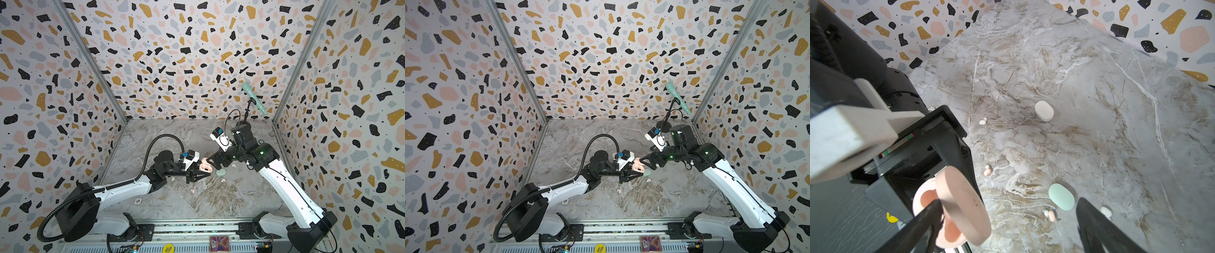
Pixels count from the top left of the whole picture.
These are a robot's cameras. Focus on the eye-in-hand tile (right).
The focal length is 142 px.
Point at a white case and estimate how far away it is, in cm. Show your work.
Position in the image: (1044, 110)
Endpoints: (1036, 103), (1051, 118)
Span in pixels = sqrt((1051 - 1036)^2 + (118 - 103)^2) = 21 px
Physical span ≈ 6.1 cm
Depth = focal length * physical span / span in pixels = 142 * 6.1 / 21 = 41.2 cm
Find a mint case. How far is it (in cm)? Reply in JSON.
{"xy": [1061, 196], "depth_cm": 32.1}
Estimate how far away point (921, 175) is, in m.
0.16
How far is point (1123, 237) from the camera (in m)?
0.06
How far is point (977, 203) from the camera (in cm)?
11.5
